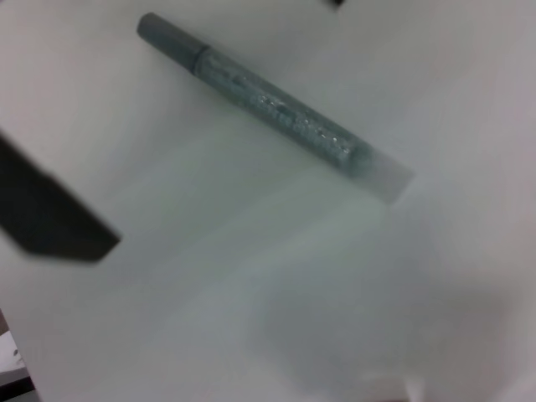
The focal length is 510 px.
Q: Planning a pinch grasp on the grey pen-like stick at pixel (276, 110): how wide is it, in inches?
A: 0.5 in
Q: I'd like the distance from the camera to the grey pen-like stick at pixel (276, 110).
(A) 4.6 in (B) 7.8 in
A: (B)
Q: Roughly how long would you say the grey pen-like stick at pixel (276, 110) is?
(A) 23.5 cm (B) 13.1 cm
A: (B)
